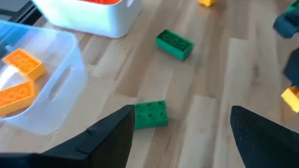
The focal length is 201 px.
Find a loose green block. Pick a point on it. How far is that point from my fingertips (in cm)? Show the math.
Where the fingertips would meet: pixel (186, 115), depth ≈ 11.0 cm
Loose green block: pixel (150, 115), depth ≈ 28.0 cm
Forward = object depth - fingertip depth = 28.0 - 11.0 = 17.0 cm
Right of the fingertips ≈ -3.5 cm
Down from the fingertips ≈ 2.9 cm
Straight-line distance = sqrt(forward^2 + right^2 + down^2) = sqrt(17.0^2 + (-3.5)^2 + 2.9^2) = 17.6 cm
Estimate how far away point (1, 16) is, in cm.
177.6
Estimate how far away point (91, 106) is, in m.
0.311
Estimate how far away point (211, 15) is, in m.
0.425
